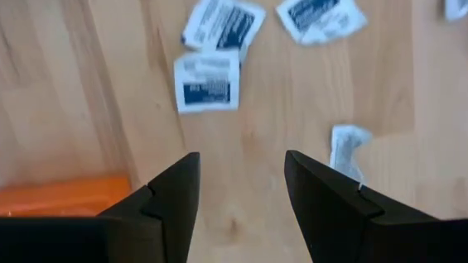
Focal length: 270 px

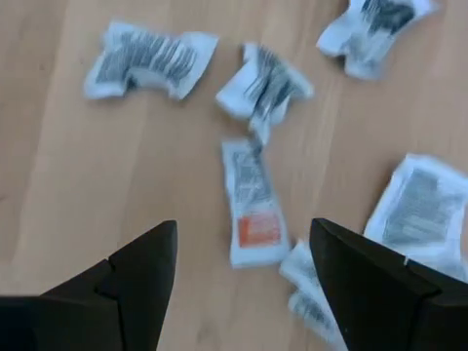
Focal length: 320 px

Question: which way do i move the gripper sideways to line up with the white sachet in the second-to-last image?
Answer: Right

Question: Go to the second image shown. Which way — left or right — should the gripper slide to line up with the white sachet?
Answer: Left

